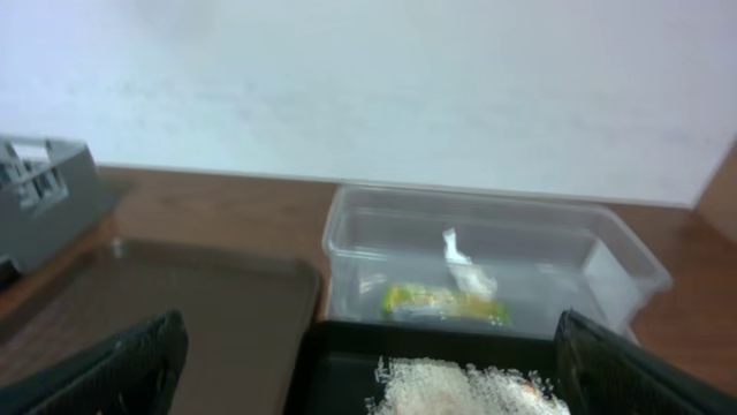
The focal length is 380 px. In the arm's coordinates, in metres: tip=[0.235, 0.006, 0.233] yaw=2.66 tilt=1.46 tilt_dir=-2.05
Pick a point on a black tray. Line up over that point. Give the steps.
Black tray: at (343, 347)
Going straight down, the gripper lands: below the image
Offset right in the image ≈ -0.021 m
Offset up in the image ≈ 0.176 m
Image right, in the arm's axes = (cos(yaw), sin(yaw)) = (cos(2.66), sin(2.66)) = (-0.886, 0.463)
Image up, in the arm's axes = (-sin(yaw), cos(yaw)) = (-0.463, -0.886)
Move = offset right * image right + offset up * image up = -0.021 * (-0.886, 0.463) + 0.176 * (-0.463, -0.886) = (-0.063, -0.166) m
New position = tip + move = (0.235, 0.006) + (-0.063, -0.166) = (0.172, -0.160) m
Length of the move = sqrt((-0.063)^2 + (-0.166)^2) = 0.178 m
Lined up before the move (within 0.02 m)? 0.178 >= 0.02, so no
